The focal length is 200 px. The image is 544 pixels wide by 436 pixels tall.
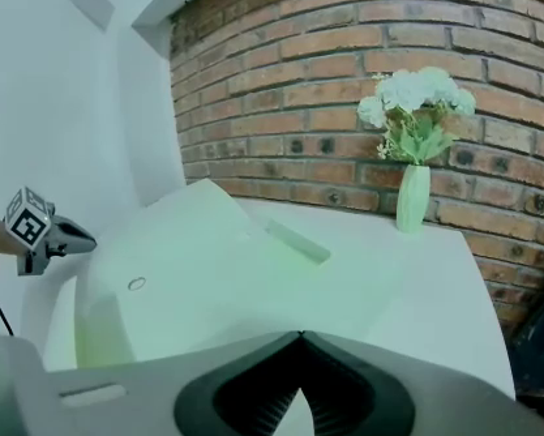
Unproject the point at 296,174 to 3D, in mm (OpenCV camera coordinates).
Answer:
(62, -112, 497)

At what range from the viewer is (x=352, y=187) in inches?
16.68

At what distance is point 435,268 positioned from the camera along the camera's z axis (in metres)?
0.218

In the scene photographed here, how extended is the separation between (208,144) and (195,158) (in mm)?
98

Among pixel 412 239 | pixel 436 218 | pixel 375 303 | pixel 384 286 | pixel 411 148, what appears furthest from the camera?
pixel 436 218

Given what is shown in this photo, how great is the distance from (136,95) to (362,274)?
858 millimetres

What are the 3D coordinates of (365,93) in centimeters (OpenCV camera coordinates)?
(18.1, -25.8, 34.0)

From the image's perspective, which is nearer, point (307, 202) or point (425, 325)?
point (425, 325)

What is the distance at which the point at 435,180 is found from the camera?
0.315 m

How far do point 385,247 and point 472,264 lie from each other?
0.146m

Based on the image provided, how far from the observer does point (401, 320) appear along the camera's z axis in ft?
0.523

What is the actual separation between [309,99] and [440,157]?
11.95 inches

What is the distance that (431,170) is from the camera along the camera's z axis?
1.031 feet

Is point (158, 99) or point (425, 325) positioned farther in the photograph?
point (158, 99)

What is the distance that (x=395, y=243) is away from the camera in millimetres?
292

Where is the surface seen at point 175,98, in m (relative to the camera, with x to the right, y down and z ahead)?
(-0.369, -0.448, 0.667)

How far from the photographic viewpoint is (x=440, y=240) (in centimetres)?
27.8

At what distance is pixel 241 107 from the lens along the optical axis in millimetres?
521

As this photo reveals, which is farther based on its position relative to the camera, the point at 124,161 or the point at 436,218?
the point at 124,161

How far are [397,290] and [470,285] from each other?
0.110m

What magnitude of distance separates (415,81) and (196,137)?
65.6cm

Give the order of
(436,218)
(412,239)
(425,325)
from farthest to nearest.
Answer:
(436,218), (412,239), (425,325)

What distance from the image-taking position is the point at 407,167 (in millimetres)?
291
